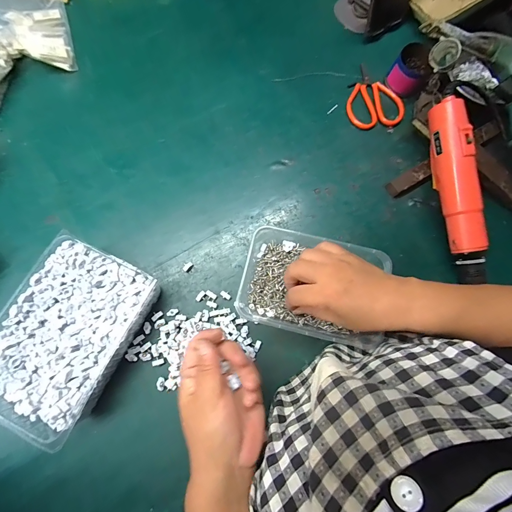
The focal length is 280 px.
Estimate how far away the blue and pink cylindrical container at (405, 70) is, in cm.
41.9
